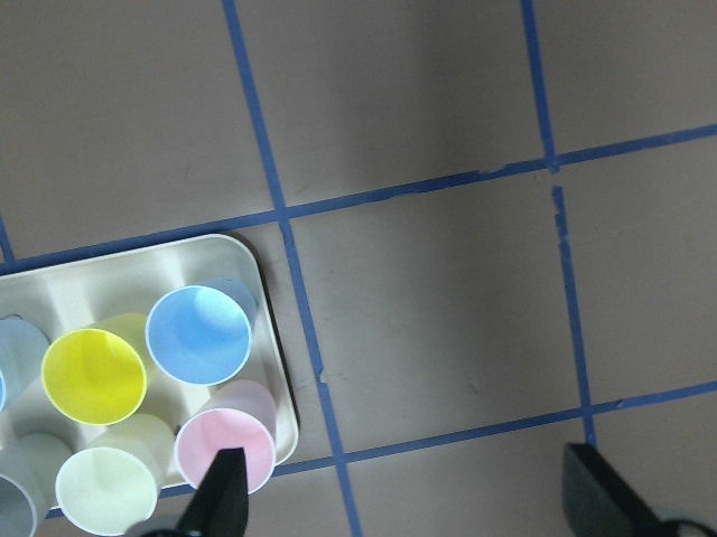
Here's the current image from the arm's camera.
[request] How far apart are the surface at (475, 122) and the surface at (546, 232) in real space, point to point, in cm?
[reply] 11.5cm
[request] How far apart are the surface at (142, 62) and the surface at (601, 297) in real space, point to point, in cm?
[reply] 44.3cm
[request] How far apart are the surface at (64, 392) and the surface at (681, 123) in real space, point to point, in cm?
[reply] 54.3cm
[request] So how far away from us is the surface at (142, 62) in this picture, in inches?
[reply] 16.6in
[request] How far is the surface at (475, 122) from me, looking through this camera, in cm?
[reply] 44.0cm
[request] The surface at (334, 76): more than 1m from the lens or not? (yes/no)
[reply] no
